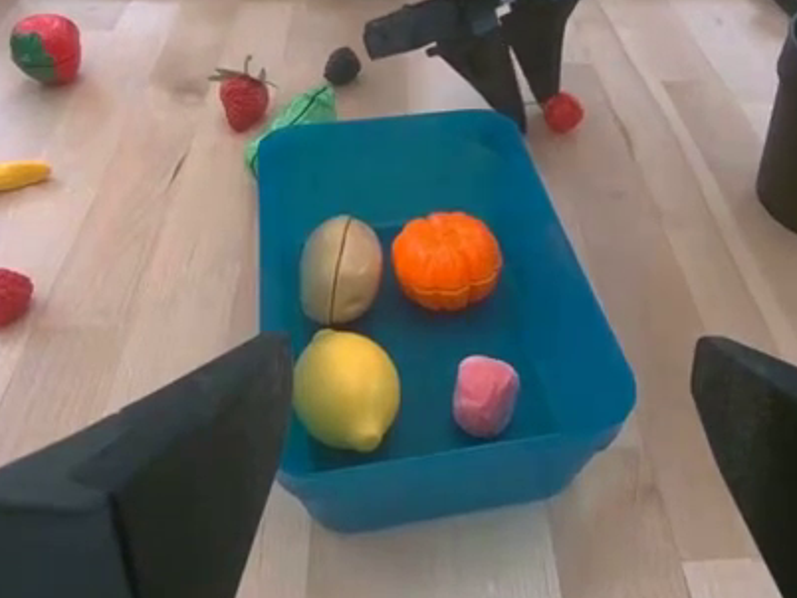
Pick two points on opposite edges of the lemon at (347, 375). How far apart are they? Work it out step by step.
Physical size ≈ 4.5 cm
Opposite edges: (336, 446), (355, 333)
Size in the image = √((355 - 336)² + (446 - 333)²) = 115 px
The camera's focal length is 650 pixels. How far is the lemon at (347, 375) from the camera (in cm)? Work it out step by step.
Distance from the camera = focal length · physical size / size in the image = 650 · 4.5 / 115 = 25.4 cm
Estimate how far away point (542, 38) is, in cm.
42.5
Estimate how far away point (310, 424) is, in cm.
25.6
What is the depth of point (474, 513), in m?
0.256
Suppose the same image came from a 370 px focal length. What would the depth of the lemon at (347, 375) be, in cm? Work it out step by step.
Distance from the camera = focal length · physical size / size in the image = 370 · 4.5 / 115 = 14.5 cm
